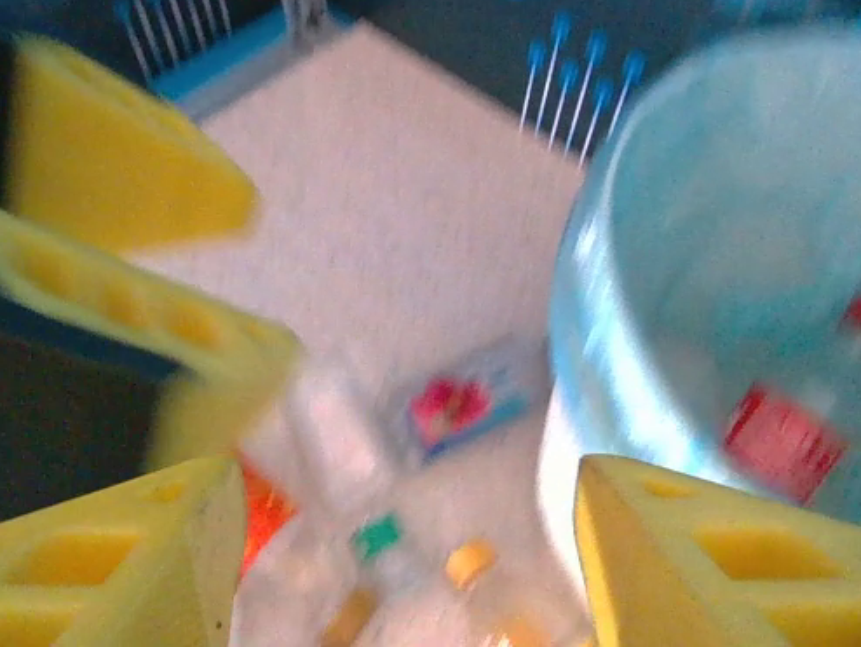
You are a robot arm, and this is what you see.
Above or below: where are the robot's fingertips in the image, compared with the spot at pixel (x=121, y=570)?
above
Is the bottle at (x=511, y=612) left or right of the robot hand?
right
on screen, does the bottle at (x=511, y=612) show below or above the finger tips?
below
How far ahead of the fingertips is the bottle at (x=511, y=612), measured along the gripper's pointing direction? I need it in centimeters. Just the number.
21.5
